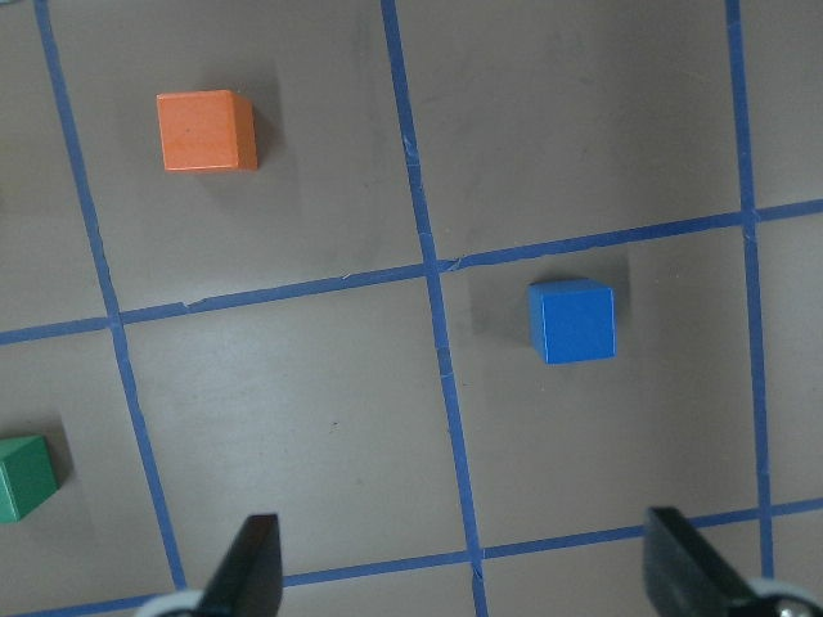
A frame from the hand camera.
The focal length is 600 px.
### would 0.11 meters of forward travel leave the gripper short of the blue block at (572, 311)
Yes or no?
yes

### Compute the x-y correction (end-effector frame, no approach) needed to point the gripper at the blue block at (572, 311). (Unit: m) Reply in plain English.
0.094 meters to the right and 0.028 meters up should do it.

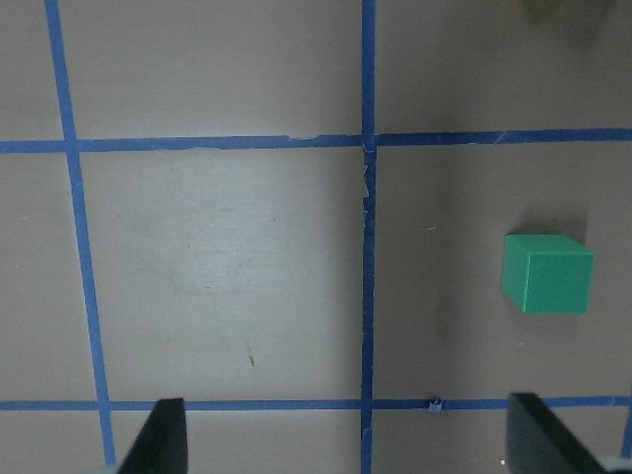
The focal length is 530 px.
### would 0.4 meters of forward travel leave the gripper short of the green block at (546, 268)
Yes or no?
no

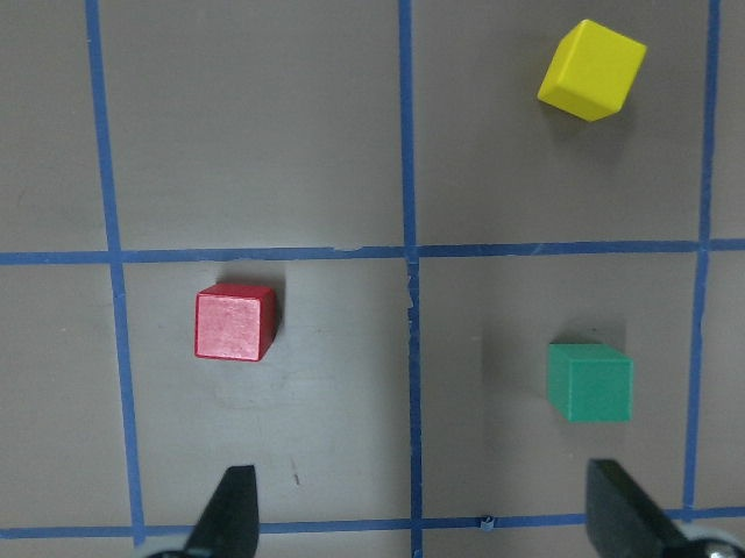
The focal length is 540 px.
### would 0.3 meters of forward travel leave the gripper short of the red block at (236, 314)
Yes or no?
no

